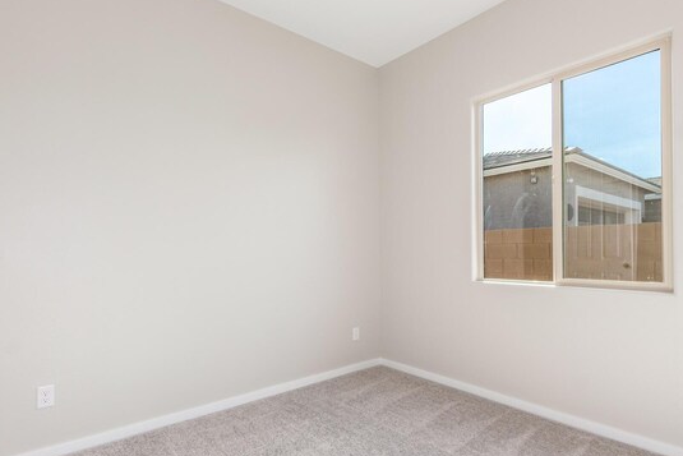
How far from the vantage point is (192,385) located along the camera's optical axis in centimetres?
256

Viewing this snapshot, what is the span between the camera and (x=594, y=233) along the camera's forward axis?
2.60 m

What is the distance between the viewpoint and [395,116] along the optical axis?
3744 millimetres

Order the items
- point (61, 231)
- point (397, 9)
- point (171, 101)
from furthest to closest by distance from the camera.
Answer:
point (397, 9)
point (171, 101)
point (61, 231)

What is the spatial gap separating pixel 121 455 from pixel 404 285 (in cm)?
245

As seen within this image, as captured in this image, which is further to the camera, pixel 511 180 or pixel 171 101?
pixel 511 180

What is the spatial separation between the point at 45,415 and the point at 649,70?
385 centimetres

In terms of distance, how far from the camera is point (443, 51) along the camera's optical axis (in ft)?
11.0

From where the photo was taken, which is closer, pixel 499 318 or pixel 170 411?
pixel 170 411

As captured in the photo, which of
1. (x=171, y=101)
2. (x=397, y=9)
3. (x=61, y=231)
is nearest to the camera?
(x=61, y=231)

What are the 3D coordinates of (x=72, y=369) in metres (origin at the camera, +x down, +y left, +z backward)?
(0.79, 1.50, -2.10)

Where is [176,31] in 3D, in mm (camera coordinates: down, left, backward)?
(-1279, 1078, -2594)

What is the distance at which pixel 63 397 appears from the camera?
6.78 ft

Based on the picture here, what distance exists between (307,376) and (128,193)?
1946 mm

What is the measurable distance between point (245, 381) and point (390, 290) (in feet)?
5.11

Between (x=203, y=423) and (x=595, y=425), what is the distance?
2398 millimetres

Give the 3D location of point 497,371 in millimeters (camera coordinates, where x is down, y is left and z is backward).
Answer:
(1035, -1116, -2920)

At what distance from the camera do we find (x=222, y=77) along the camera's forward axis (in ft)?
9.23

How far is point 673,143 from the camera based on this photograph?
2.25m

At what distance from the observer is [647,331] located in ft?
7.46

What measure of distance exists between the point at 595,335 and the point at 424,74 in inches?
91.9

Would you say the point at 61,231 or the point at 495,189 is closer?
the point at 61,231

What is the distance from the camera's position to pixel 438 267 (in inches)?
131
